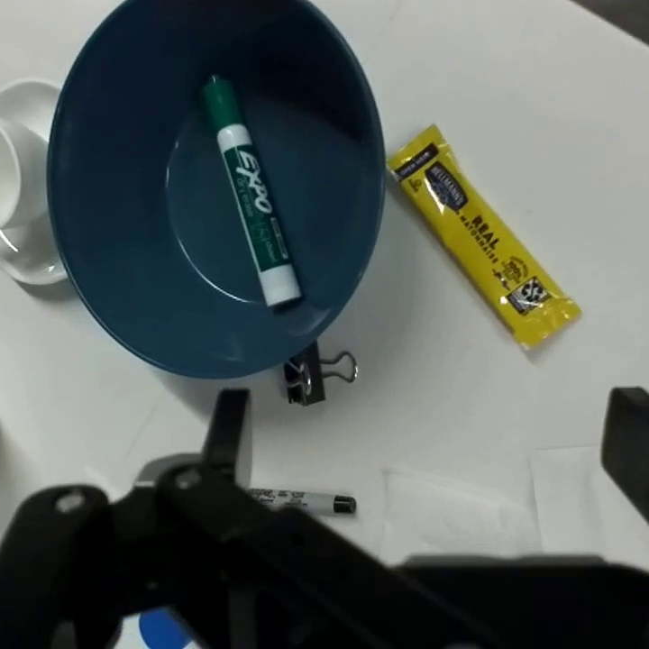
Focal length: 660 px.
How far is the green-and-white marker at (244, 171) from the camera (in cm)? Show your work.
Real size ≈ 12.2 cm
Edge pixels: (214, 75), (285, 302)
Size in the image = √((285 − 214)² + (302 − 75)²) = 238 px
Distance = focal length × real size / size in the image = 660 × 12.2 / 238 = 33.8 cm
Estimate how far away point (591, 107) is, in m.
0.278
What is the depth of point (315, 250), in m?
0.337
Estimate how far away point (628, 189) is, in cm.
27.6
